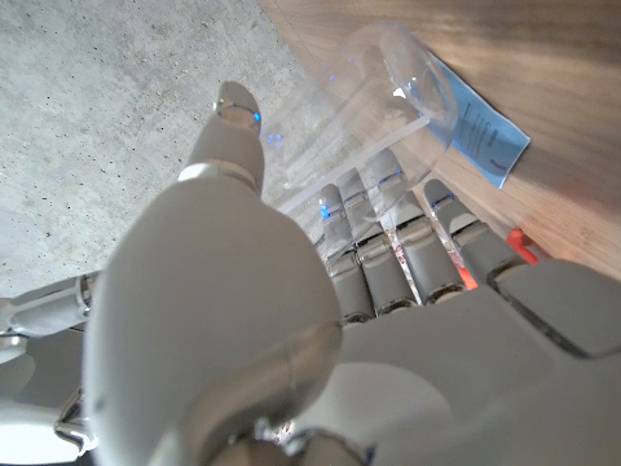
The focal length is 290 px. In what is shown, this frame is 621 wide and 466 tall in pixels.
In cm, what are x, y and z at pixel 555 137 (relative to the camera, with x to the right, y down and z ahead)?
(10.1, -3.6, 10.8)

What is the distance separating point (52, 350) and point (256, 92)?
65.5 cm

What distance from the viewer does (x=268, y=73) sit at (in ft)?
2.34

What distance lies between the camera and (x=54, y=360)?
195mm

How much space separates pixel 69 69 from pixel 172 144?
0.677ft

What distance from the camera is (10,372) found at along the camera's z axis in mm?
182

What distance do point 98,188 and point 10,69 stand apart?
240 millimetres

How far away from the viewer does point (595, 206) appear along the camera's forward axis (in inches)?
4.45

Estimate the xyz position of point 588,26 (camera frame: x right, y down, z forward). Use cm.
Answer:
(7.4, -5.1, 7.1)

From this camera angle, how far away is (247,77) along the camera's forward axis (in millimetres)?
709

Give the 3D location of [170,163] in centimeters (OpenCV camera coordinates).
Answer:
(-34.7, -15.8, 77.0)

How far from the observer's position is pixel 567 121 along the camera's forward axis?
0.10 meters

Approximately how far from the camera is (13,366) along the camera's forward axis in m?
0.18

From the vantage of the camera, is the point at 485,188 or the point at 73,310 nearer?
the point at 73,310

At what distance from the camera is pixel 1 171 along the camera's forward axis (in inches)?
27.46

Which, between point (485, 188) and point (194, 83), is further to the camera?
point (194, 83)

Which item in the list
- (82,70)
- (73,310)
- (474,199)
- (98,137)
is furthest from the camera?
(98,137)

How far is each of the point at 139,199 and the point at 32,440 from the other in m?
0.70

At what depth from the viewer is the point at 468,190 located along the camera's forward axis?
0.25 metres

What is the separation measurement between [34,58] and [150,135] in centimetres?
20.6

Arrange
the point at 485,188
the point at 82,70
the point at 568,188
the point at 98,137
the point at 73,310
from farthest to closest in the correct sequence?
the point at 98,137
the point at 82,70
the point at 485,188
the point at 73,310
the point at 568,188

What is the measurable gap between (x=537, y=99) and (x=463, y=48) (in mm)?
40
